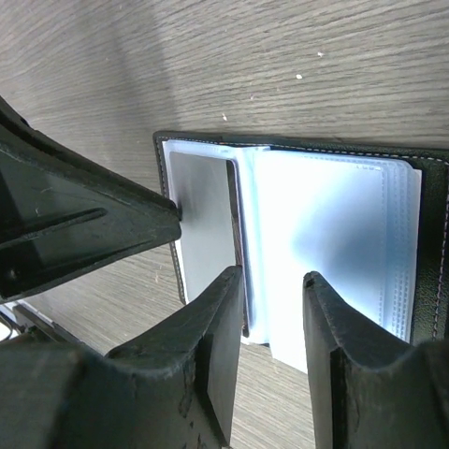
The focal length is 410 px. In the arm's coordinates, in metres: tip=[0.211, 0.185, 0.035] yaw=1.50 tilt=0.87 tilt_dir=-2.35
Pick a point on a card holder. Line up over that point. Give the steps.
Card holder: at (440, 163)
Spot straight below the gripper: (300, 263)
Offset right in the image ≈ 0.049 m
Offset up in the image ≈ 0.046 m
Image right, in the arm's axes = (cos(yaw), sin(yaw)) = (cos(1.50), sin(1.50)) = (0.071, 0.997)
Image up, in the arm's axes = (-sin(yaw), cos(yaw)) = (-0.997, 0.071)
Move = offset right * image right + offset up * image up = 0.049 * (0.071, 0.997) + 0.046 * (-0.997, 0.071) = (-0.042, 0.052) m
Goal = tip + move = (0.211, 0.185) + (-0.042, 0.052) = (0.169, 0.237) m
Length of the move = sqrt((-0.042)^2 + 0.052^2) = 0.067 m
Lined up before moving (within 0.02 m)? 0.067 >= 0.02, so no
